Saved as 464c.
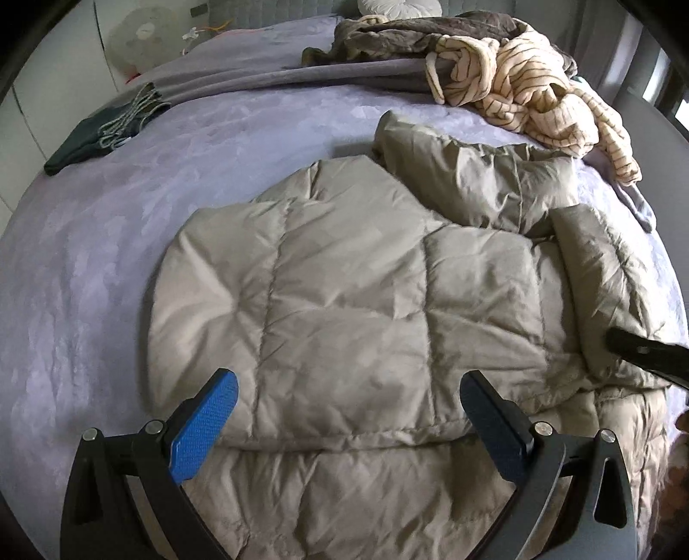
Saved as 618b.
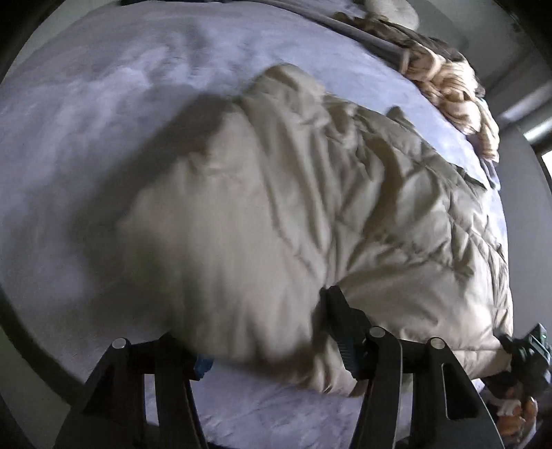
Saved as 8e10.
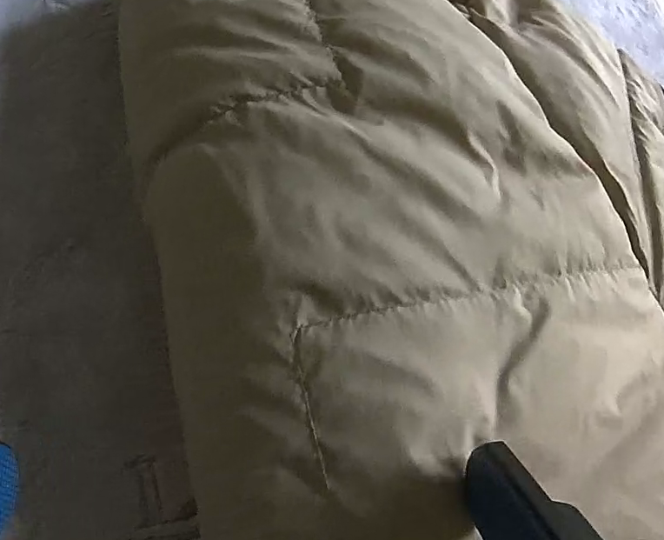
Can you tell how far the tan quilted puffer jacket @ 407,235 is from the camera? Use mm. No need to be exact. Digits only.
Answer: 137
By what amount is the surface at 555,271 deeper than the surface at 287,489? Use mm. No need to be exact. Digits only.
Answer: 25
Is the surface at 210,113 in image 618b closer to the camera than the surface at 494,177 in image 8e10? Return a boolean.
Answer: False
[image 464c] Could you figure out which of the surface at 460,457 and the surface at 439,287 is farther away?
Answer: surface at 439,287
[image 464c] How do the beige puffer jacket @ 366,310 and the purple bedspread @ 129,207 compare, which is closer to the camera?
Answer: beige puffer jacket
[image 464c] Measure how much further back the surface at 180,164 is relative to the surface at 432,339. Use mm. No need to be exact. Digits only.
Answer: 118
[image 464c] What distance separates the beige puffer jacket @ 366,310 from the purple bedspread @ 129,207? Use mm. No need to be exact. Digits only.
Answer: 306
